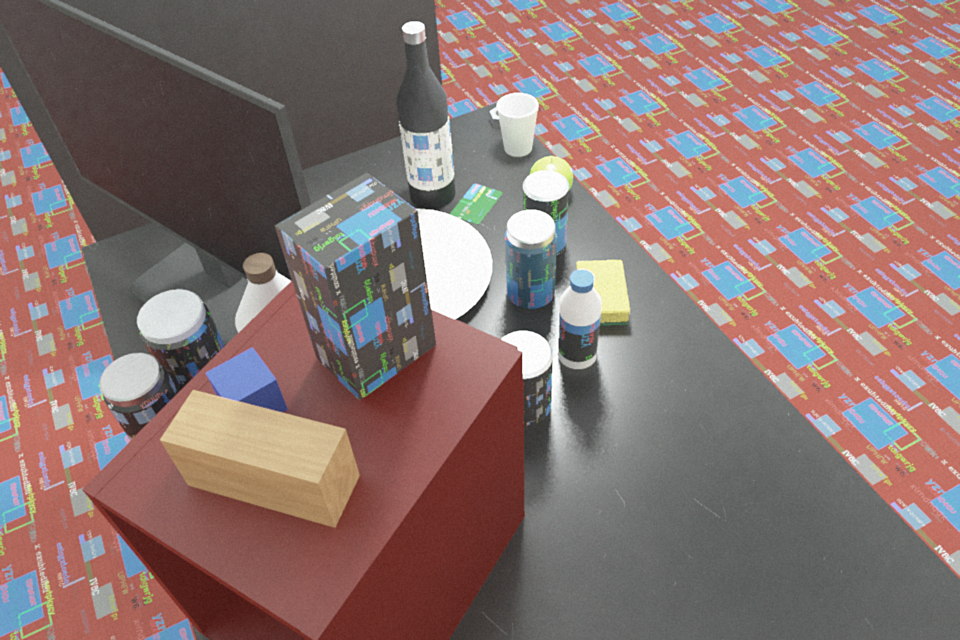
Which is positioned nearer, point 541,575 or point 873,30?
point 541,575

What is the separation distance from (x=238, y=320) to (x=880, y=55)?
258.7 centimetres

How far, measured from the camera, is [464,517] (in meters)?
0.785

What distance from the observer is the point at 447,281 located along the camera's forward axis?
4.081 ft

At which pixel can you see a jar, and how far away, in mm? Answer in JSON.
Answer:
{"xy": [179, 334], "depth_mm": 1023}

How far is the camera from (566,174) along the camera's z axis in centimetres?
131.8

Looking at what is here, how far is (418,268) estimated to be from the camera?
67.9 cm

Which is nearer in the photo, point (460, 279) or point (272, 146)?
point (272, 146)

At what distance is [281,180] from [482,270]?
1.336 ft

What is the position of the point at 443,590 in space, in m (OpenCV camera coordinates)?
(-0.036, 0.265, 0.814)

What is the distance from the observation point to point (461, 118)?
1515 mm

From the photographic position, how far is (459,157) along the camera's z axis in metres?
1.442

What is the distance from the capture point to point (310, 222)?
634mm

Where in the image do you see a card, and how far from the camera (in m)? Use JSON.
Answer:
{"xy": [476, 204], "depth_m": 1.359}

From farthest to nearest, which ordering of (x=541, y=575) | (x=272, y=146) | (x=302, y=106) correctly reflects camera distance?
1. (x=302, y=106)
2. (x=541, y=575)
3. (x=272, y=146)

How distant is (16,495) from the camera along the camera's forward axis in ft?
5.921

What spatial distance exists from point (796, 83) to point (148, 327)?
2.299 m

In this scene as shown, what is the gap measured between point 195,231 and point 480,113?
1.958 feet

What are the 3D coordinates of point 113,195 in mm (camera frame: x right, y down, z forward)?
(-562, -191, 1274)
